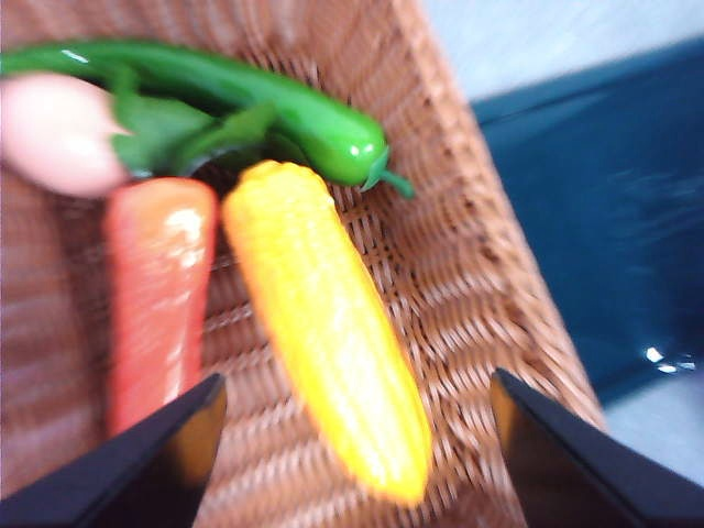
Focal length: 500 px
The straight-line distance between the green vegetable at pixel (265, 116) and the surface at (436, 133) is 7.1 centimeters.
Between the surface at (347, 499) and the surface at (265, 240), the greater distance from the camera belongs to the surface at (347, 499).
By my estimate, the surface at (539, 136) is 27.5 centimeters from the camera.
